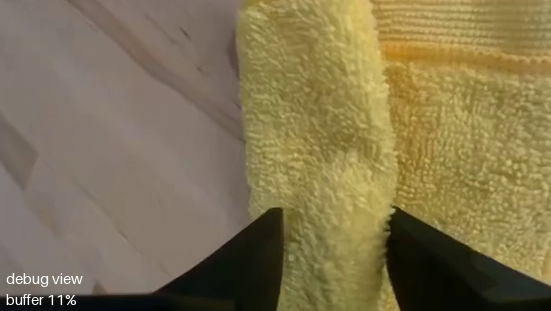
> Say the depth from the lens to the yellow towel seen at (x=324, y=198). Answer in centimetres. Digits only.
9.9
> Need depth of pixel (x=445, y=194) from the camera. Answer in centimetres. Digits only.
10.3
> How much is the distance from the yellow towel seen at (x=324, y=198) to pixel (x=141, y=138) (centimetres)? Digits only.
10.5
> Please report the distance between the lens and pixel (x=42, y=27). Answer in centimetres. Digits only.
18.4
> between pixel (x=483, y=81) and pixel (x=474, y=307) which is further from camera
pixel (x=483, y=81)
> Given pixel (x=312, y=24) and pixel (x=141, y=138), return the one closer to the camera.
pixel (x=312, y=24)
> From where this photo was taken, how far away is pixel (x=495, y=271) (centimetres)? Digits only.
6.2
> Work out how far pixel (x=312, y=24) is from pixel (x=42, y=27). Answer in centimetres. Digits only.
15.6
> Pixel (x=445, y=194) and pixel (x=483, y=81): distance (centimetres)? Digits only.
3.5
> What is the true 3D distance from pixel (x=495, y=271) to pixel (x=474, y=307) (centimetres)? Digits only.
1.1
